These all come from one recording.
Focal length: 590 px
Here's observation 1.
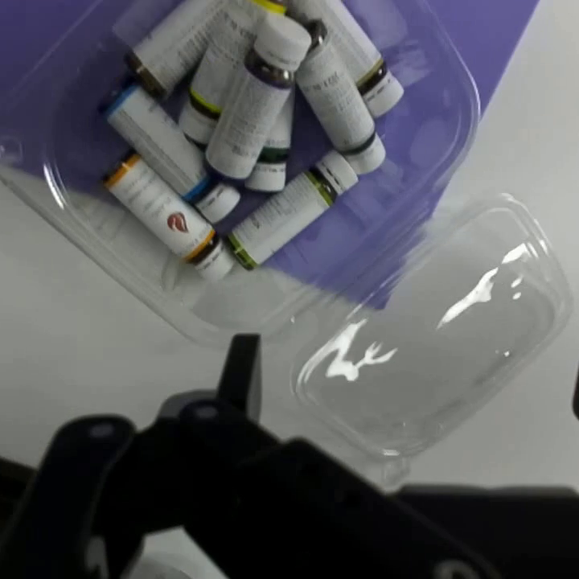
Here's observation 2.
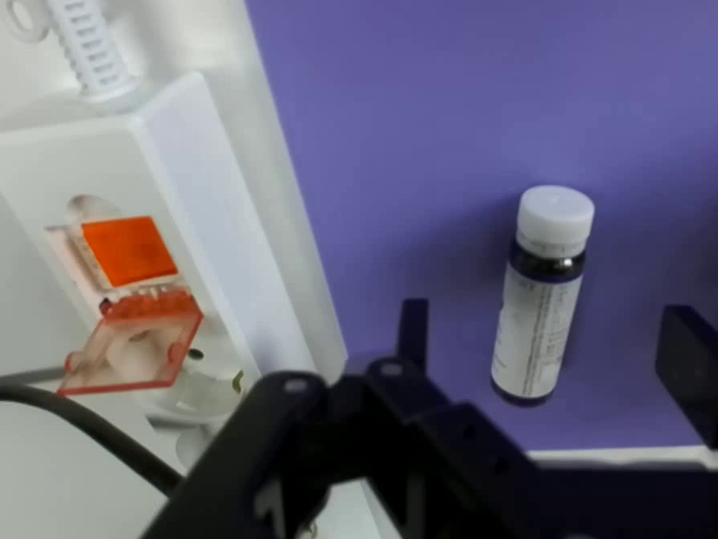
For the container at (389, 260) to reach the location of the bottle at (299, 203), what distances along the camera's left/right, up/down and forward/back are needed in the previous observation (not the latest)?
Left by 5.4 cm, then up by 2.7 cm, then back by 4.6 cm.
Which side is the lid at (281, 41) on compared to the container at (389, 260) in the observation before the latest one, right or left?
Left.
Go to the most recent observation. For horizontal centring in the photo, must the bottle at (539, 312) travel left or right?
Left.
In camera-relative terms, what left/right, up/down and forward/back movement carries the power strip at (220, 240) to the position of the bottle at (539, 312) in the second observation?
Right by 9.7 cm, then down by 2.3 cm, then forward by 1.7 cm.
